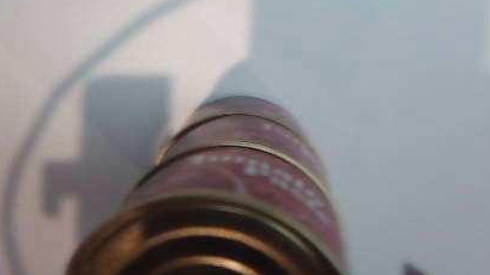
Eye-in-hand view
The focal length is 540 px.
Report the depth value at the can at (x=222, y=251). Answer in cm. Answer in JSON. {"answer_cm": 8.9}
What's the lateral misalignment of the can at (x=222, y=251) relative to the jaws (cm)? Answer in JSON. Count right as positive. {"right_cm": 0.4}
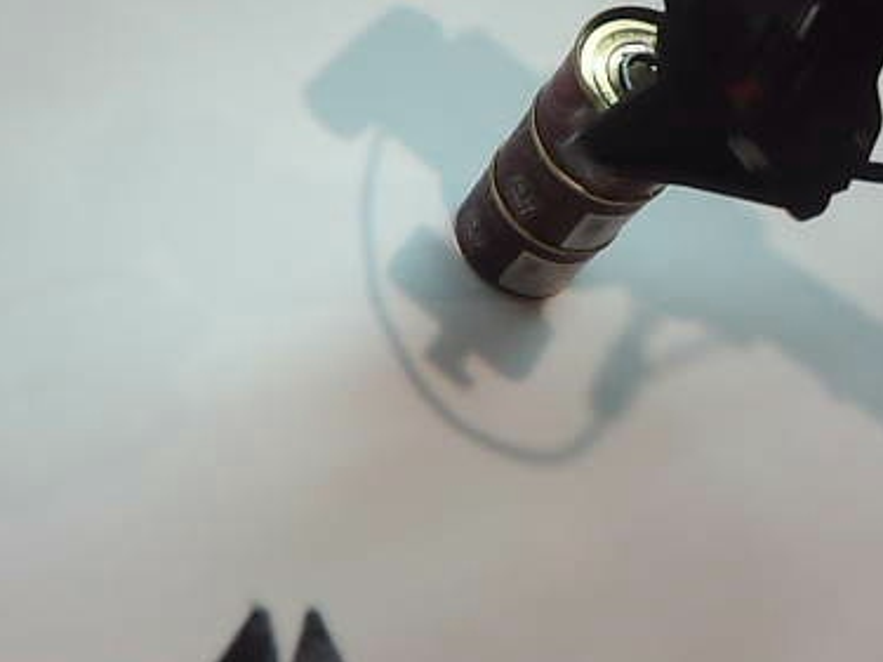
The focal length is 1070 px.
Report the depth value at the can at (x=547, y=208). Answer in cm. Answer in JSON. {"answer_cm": 36.4}
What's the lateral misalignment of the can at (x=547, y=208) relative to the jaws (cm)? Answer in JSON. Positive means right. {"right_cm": 6.1}
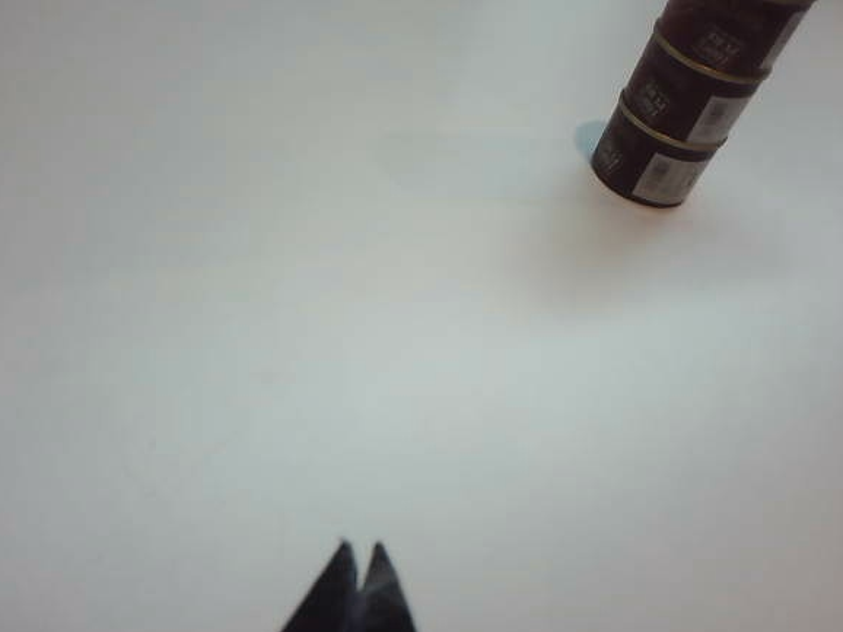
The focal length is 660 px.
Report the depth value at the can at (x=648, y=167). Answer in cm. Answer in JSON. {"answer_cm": 31.1}
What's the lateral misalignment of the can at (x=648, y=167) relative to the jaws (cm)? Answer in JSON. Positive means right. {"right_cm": 11.1}
